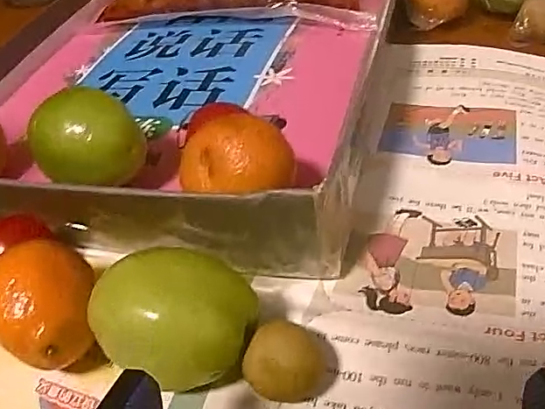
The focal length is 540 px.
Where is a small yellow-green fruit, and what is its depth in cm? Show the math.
Position in the image: (282, 362)
Opposite edges: (249, 346), (329, 384)
Span in the image = √((329 - 249)² + (384 - 346)²) = 89 px
True span ≈ 2.5 cm
Depth = focal length × true span / span in the image = 540 × 2.5 / 89 = 15.2 cm
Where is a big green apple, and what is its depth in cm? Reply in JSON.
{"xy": [173, 318], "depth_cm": 13.7}
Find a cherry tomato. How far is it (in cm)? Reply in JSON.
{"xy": [13, 230], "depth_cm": 16.8}
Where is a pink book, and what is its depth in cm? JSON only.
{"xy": [265, 55], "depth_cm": 27.6}
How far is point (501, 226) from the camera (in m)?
0.20
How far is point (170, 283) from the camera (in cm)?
14.1
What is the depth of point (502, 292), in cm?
17.6
